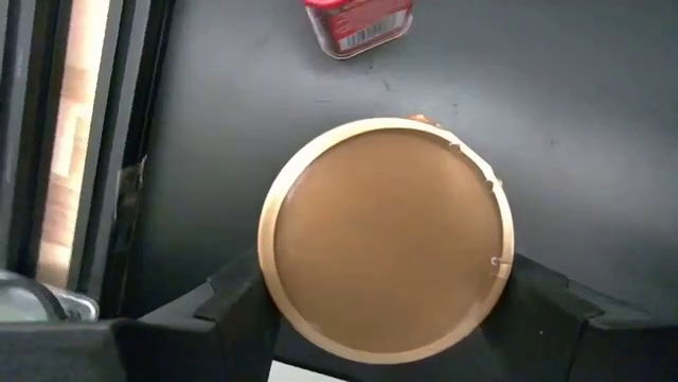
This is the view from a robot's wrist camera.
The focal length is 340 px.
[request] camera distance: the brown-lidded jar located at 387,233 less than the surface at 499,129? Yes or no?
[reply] Yes
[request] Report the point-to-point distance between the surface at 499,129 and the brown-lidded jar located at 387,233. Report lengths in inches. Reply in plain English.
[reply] They're about 5.0 inches apart.
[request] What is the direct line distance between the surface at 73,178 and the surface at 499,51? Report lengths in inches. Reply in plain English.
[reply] I'd say 9.7 inches.
